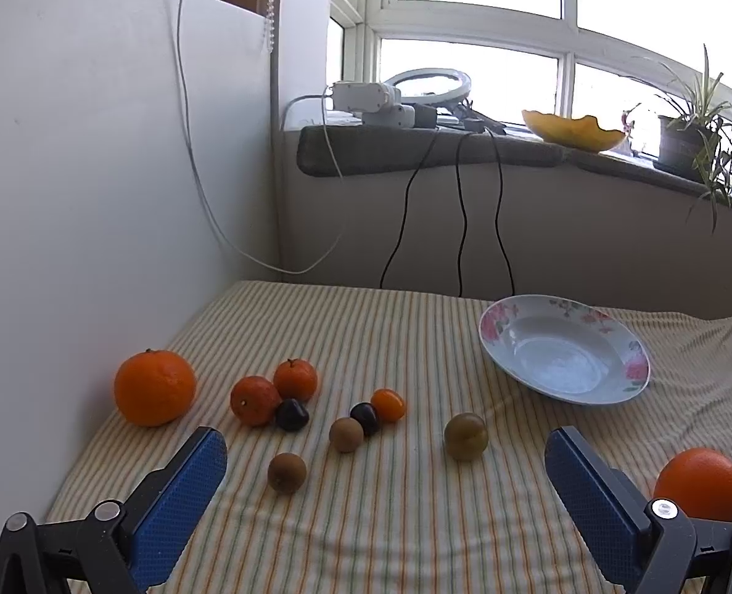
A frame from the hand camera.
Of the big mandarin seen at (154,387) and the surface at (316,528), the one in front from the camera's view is the surface at (316,528).
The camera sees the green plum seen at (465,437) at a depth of 24 cm.
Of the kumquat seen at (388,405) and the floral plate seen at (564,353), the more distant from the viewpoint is the floral plate.
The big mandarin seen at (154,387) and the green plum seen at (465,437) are 23 cm apart.
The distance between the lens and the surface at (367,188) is 58 cm.
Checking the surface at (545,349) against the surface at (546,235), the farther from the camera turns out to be the surface at (546,235).
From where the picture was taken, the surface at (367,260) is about 62 cm away.
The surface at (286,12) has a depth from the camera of 50 cm.
